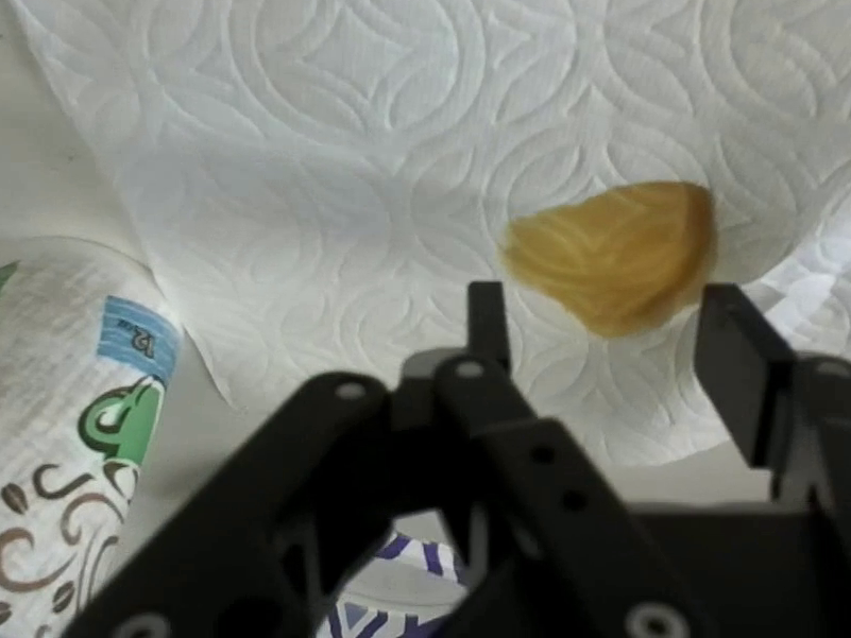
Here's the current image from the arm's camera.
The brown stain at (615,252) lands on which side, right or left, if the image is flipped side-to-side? Left
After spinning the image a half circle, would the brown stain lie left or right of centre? Left
